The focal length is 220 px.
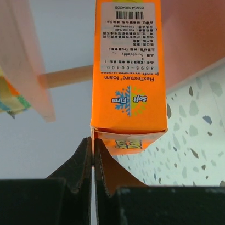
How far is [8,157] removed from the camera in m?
0.78

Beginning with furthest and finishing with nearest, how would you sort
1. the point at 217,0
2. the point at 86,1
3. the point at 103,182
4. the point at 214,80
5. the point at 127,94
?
the point at 86,1 → the point at 214,80 → the point at 217,0 → the point at 127,94 → the point at 103,182

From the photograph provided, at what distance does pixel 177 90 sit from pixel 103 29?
0.704 ft

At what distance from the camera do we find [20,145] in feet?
2.61

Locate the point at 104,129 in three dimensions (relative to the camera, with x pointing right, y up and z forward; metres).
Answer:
(-0.005, -0.009, 0.118)

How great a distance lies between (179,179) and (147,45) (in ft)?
0.99

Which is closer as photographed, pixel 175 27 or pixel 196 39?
pixel 196 39

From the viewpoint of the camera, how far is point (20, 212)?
3.0 cm

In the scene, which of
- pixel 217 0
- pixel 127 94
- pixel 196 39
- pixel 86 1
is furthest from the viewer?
pixel 86 1

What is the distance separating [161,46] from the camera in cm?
12.7

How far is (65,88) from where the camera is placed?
33.95 inches

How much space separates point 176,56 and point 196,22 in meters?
0.05

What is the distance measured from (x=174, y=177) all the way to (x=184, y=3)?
0.922 feet

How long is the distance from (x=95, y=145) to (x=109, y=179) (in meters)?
0.05

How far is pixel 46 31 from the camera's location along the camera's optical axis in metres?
0.54

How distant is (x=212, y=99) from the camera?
25.3cm

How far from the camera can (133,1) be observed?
133mm

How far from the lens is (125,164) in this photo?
2.327ft

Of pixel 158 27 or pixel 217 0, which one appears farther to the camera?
pixel 217 0

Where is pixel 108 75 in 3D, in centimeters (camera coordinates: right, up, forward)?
(-0.2, 2.1, 12.3)

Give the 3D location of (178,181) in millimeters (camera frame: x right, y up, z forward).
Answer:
(112, -119, 377)

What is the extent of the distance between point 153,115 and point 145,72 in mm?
25

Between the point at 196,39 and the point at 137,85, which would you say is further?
the point at 196,39
